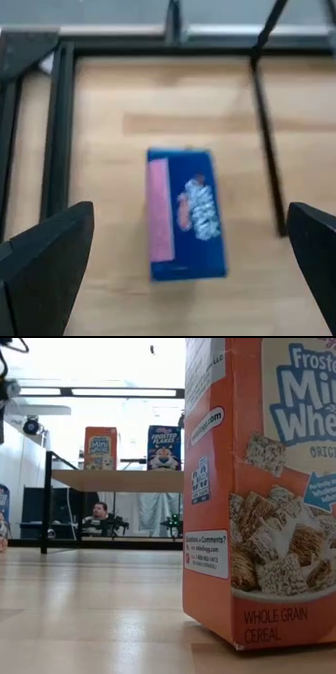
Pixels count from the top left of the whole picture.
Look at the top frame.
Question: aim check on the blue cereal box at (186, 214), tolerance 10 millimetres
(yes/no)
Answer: no

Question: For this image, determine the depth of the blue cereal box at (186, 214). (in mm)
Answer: 171 millimetres

